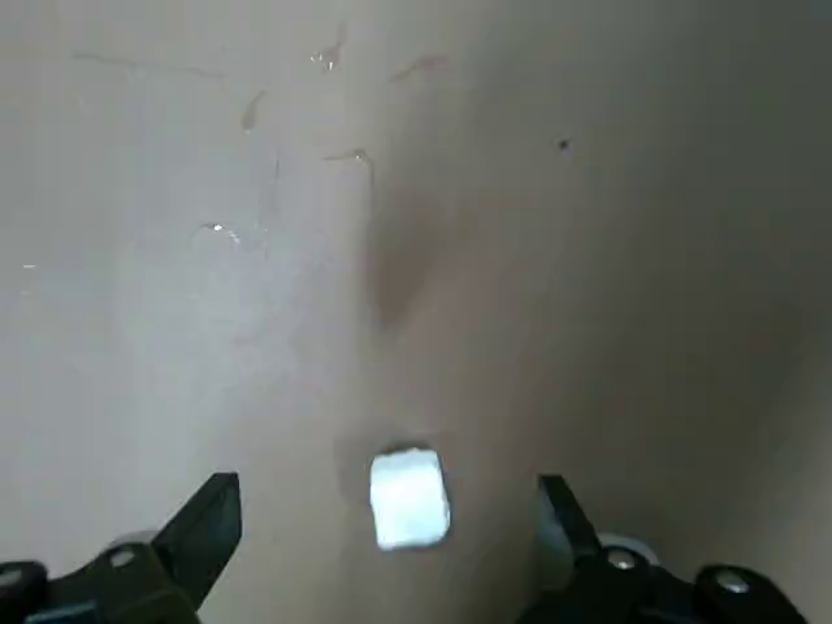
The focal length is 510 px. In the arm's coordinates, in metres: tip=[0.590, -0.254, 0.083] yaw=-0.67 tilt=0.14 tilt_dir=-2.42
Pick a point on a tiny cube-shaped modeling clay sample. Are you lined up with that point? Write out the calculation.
Tiny cube-shaped modeling clay sample: pixel (410, 497)
Going straight down, the gripper lands at: (408, 381)
Gap right in the image: about 0.001 m
Gap up in the image: about -0.050 m
Image right, in the arm's axes = (cos(yaw), sin(yaw)) = (cos(-0.67), sin(-0.67)) = (0.784, -0.621)
Image up, in the arm's axes = (-sin(yaw), cos(yaw)) = (0.621, 0.784)
Move = gap right * image right + gap up * image up = 0.001 * (0.784, -0.621) + (-0.050) * (0.621, 0.784) = (-0.030, -0.040) m
Target = tip + move = (0.590, -0.254) + (-0.030, -0.040) = (0.560, -0.294) m
Distance to move = sqrt((-0.030)^2 + (-0.040)^2) = 0.050 m
Lined up (within 0.02 m)? 0.050 >= 0.02, so no
